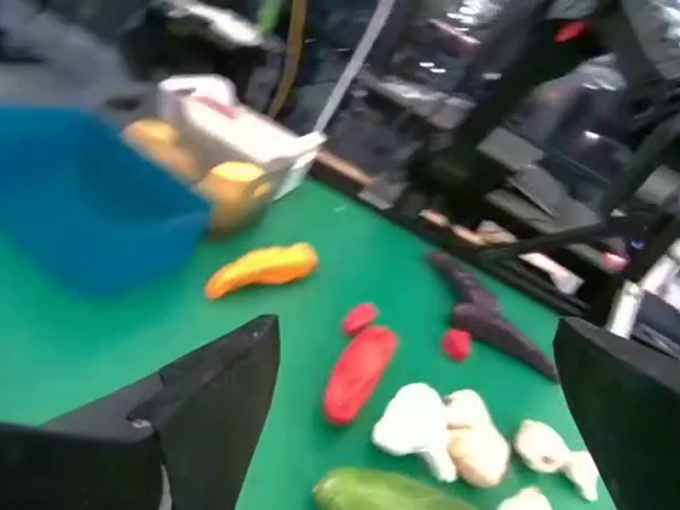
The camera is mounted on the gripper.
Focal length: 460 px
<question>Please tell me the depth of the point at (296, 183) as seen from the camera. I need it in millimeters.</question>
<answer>693</answer>
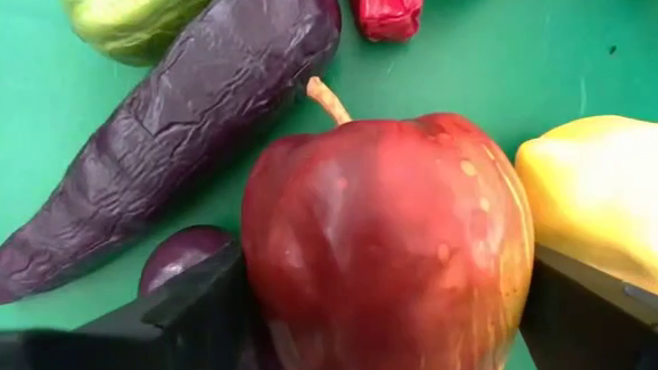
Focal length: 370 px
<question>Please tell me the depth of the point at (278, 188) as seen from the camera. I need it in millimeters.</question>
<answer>80</answer>
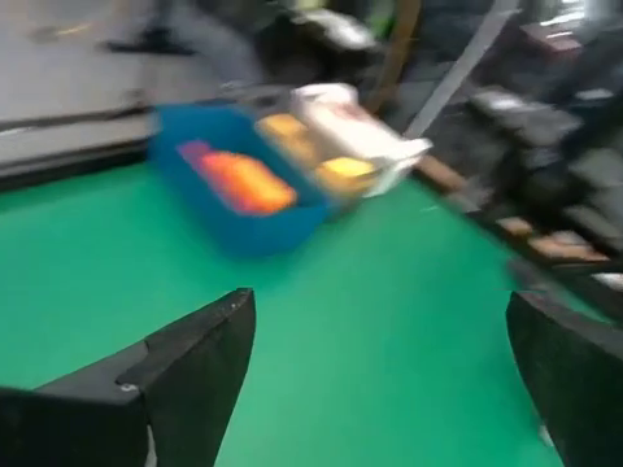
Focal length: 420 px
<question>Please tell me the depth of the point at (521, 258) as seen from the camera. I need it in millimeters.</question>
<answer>708</answer>
